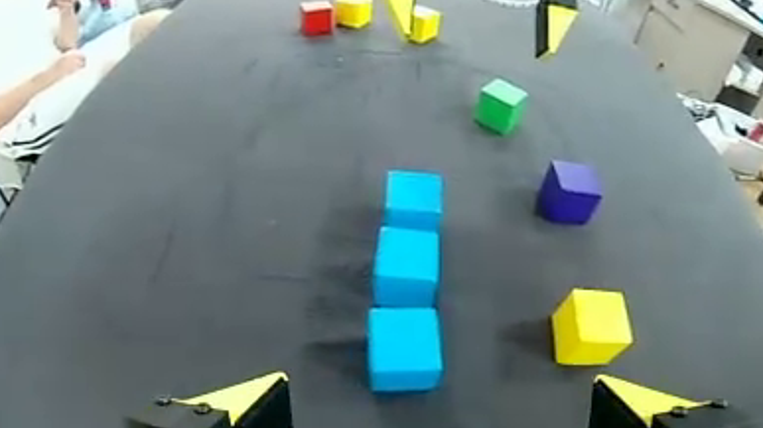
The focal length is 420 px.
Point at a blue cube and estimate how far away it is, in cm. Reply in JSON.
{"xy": [405, 338], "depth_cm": 17.7}
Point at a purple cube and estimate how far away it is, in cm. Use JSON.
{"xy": [570, 196], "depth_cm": 25.9}
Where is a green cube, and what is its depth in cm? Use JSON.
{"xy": [501, 103], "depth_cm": 31.4}
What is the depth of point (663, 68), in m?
1.68
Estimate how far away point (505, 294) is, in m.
0.23
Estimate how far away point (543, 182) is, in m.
0.28
